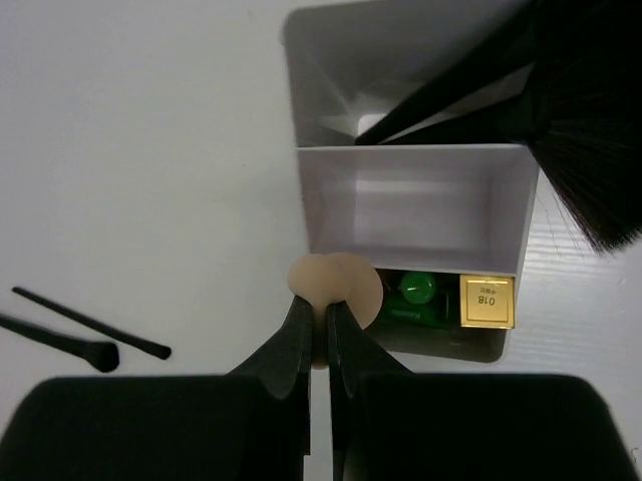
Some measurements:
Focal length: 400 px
Question: I need to know: is the fluffy black brush located at 582,129 nearer the camera than the gold-ended lipstick located at 487,301 is? Return JSON.
Answer: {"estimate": true}

Question: I need to know: is the peach egg-shaped sponge located at 336,284 nearer the camera than the white two-compartment box located at 313,200 is? Return JSON.
Answer: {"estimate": true}

Question: I need to know: is the spot at pixel 242,161 nearer the camera than the spot at pixel 427,304 is? Return JSON.
Answer: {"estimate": false}

Question: I need to know: is the spot at pixel 565,248 nearer the camera than the spot at pixel 372,46 is? Return JSON.
Answer: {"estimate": false}

Question: I need to know: is the spot at pixel 50,107 nearer the camera than the spot at pixel 471,151 is? Return JSON.
Answer: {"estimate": false}

